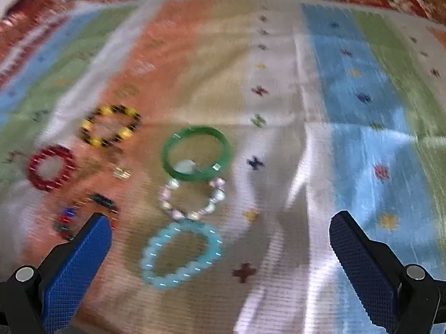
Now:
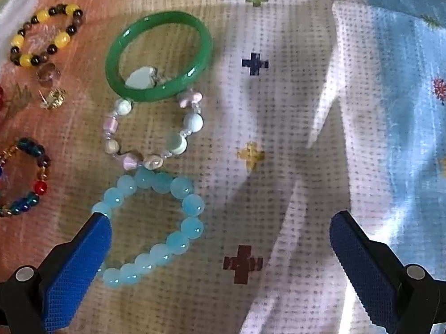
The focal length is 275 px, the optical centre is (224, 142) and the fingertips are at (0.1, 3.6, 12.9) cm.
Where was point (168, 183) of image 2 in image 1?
[200, 227]
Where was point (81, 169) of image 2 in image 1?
[142, 218]
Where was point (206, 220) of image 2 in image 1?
[222, 250]
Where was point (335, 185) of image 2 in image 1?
[300, 231]
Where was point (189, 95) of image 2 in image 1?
[215, 179]
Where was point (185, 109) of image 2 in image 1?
[213, 187]
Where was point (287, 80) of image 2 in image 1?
[273, 173]
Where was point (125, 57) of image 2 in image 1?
[174, 152]
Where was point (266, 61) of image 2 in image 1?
[262, 161]
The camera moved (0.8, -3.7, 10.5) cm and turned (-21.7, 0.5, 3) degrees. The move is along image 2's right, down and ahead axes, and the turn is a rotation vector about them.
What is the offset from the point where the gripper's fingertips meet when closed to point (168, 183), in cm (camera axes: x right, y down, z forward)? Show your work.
Match in image 1: (200, 227)
Lens distortion: too large to triangulate
Estimated depth ≈ 14.3 cm
Right of the camera = (x - centre x) × depth / focal length = (168 - 224) × 14.3 / 275 = -2.9 cm
Down from the camera = (y - centre y) × depth / focal length = (183 - 142) × 14.3 / 275 = 2.1 cm
Offset = (right, down, depth) - fingertips = (-2.9, 2.1, 14.3) - (0.1, 3.6, 12.9) = (-3.0, -1.5, 1.4) cm
Is that point where the fingertips would close? no
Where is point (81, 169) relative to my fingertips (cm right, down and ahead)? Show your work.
Match in image 1: (142, 218)
Lens distortion: too large to triangulate
Estimated depth ≈ 15.2 cm
Right of the camera ≈ -8.8 cm
Down from the camera ≈ 1.6 cm
Offset = (right, down, depth) - fingertips = (-8.8, 1.6, 15.2) - (0.1, 3.6, 12.9) = (-8.9, -2.0, 2.3) cm
Is that point where the fingertips would close? no
